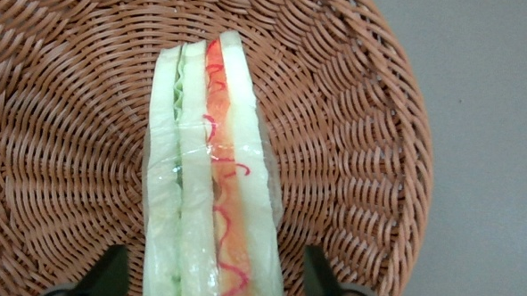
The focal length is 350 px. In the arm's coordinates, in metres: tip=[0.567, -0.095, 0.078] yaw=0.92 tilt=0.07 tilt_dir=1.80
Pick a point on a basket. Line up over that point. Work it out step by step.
Basket: pixel (55, 104)
Spot straight below the gripper: (218, 255)
Error right in the picture ≈ -0.102 m
Error up in the picture ≈ 0.072 m
Picture right, in the arm's axes = (cos(yaw), sin(yaw)) = (cos(0.92), sin(0.92)) = (0.606, 0.796)
Picture up, in the arm's axes = (-sin(yaw), cos(yaw)) = (-0.796, 0.606)
Move = error right × picture right + error up × picture up = -0.102 × (0.606, 0.796) + 0.072 × (-0.796, 0.606) = (-0.119, -0.038) m
Goal = tip + move = (0.567, -0.095) + (-0.119, -0.038) = (0.448, -0.133) m
Length of the move = √((-0.119)² + (-0.038)²) = 0.125 m
Lined up to begin with (within 0.02 m)? 0.125 ≥ 0.02, so no
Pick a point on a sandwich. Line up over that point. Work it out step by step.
Sandwich: pixel (210, 211)
Spot straight below the gripper: (218, 255)
Error right in the picture ≈ -0.002 m
Error up in the picture ≈ 0.032 m
Picture right, in the arm's axes = (cos(yaw), sin(yaw)) = (cos(0.92), sin(0.92)) = (0.606, 0.796)
Picture up, in the arm's axes = (-sin(yaw), cos(yaw)) = (-0.796, 0.606)
Move = error right × picture right + error up × picture up = -0.002 × (0.606, 0.796) + 0.032 × (-0.796, 0.606) = (-0.027, 0.018) m
Goal = tip + move = (0.567, -0.095) + (-0.027, 0.018) = (0.540, -0.077) m
Length of the move = √((-0.027)² + 0.018²) = 0.032 m
Lined up to begin with (within 0.02 m)? 0.032 ≥ 0.02, so no
